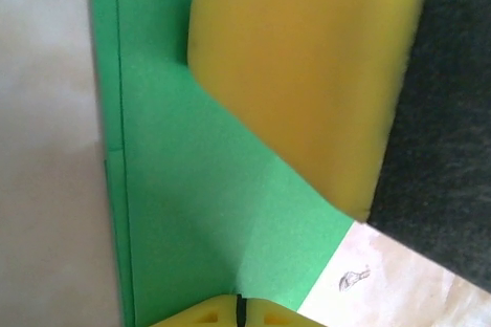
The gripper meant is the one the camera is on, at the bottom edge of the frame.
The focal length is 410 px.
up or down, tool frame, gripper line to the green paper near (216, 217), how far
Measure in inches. up by 1.0
